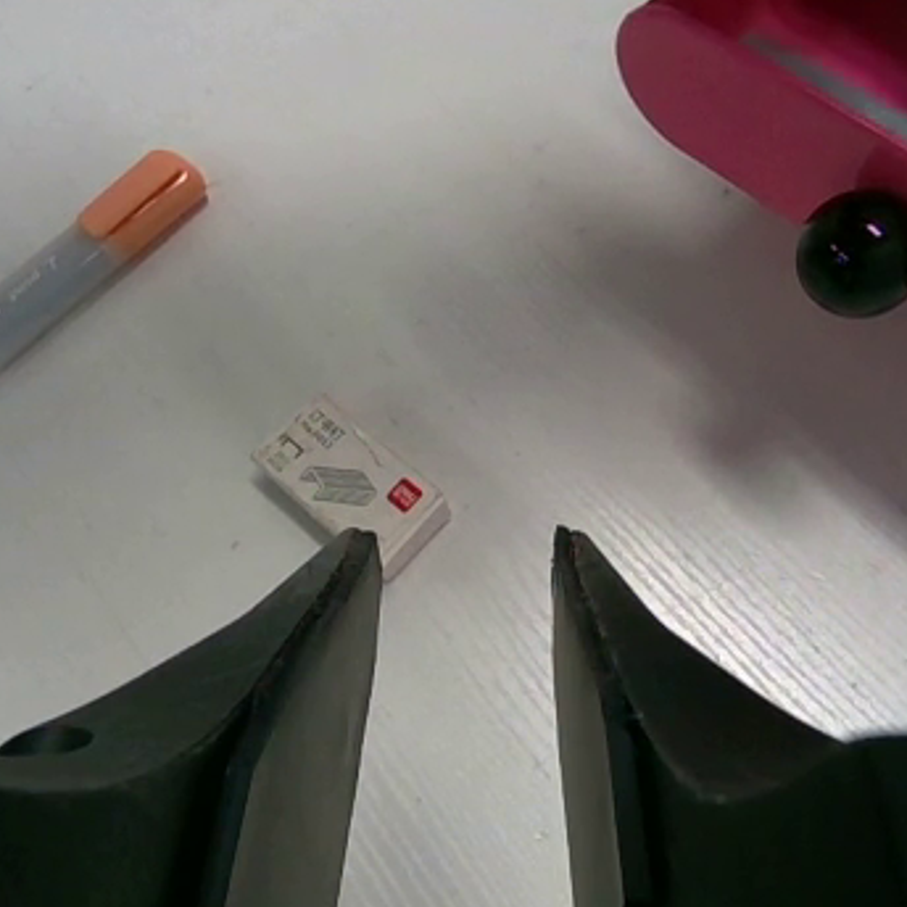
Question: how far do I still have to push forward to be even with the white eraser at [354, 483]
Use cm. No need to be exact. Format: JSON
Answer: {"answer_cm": 10}

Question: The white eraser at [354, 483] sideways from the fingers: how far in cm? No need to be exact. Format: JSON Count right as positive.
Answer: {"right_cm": -4}

